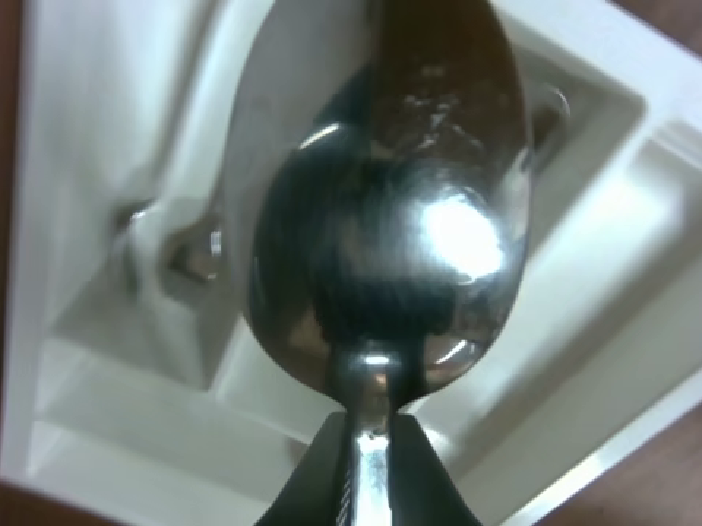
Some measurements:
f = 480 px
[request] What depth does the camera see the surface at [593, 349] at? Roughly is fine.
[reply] 27 centimeters
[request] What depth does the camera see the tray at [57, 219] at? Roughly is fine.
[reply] 23 centimeters
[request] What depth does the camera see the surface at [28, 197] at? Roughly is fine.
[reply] 23 centimeters
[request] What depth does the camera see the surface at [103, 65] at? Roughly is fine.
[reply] 20 centimeters
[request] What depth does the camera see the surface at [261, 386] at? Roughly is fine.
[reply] 31 centimeters
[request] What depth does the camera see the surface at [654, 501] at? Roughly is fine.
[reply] 34 centimeters
